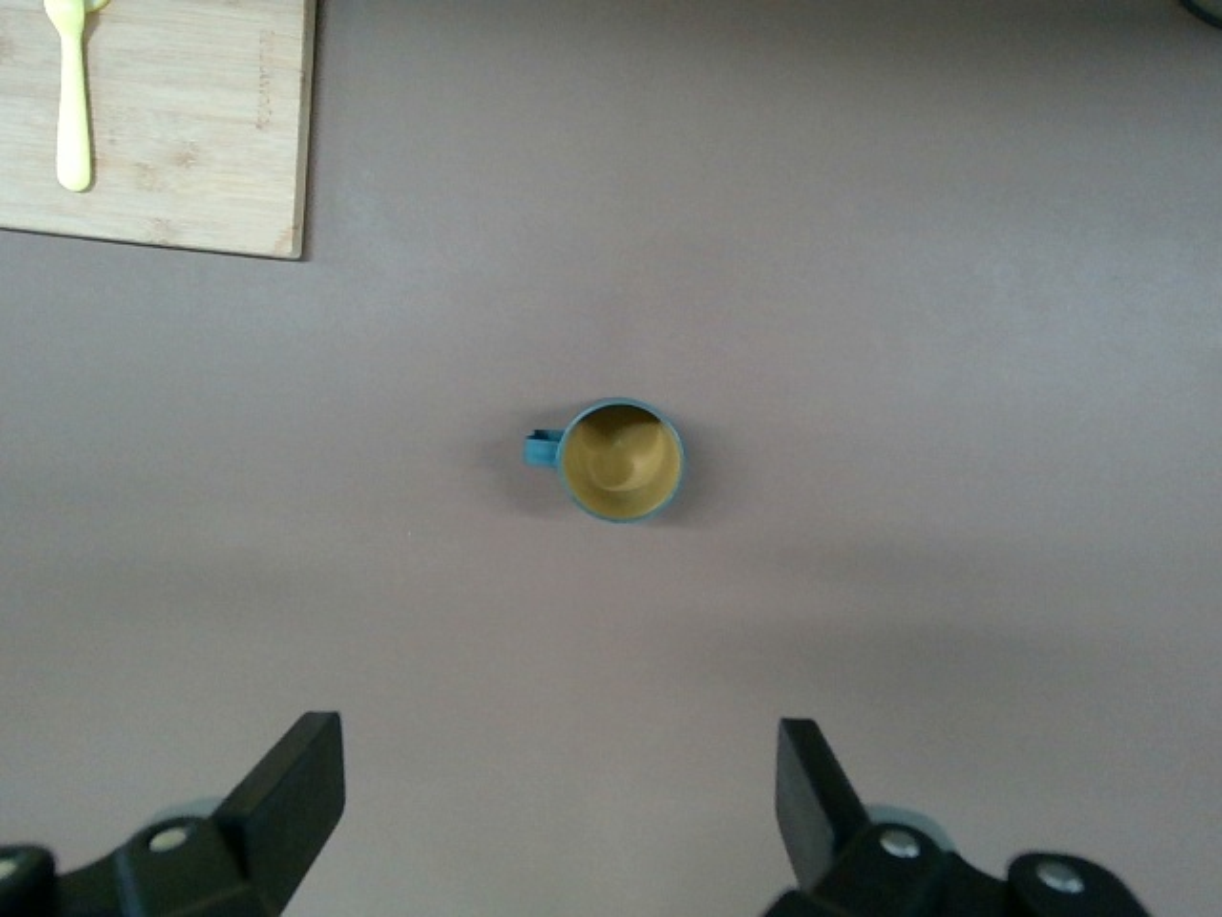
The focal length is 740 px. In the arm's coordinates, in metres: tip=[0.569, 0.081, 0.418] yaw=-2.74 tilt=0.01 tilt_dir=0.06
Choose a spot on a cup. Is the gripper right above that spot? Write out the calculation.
Cup: at (617, 457)
Going straight down, the gripper lands at: (603, 478)
Offset right in the picture ≈ 0.011 m
Offset up in the picture ≈ 0.016 m
Picture right, in the arm's axes = (cos(yaw), sin(yaw)) = (cos(-2.74), sin(-2.74)) = (-0.920, -0.391)
Picture up, in the arm's axes = (-sin(yaw), cos(yaw)) = (0.391, -0.920)
Move = offset right × picture right + offset up × picture up = 0.011 × (-0.920, -0.391) + 0.016 × (0.391, -0.920) = (-0.004, -0.019) m
Target = tip + move = (0.569, 0.081) + (-0.004, -0.019) = (0.565, 0.062) m
Distance to move = √((-0.004)² + (-0.019)²) = 0.019 m
Lined up (within 0.02 m)? 0.019 < 0.02, so yes
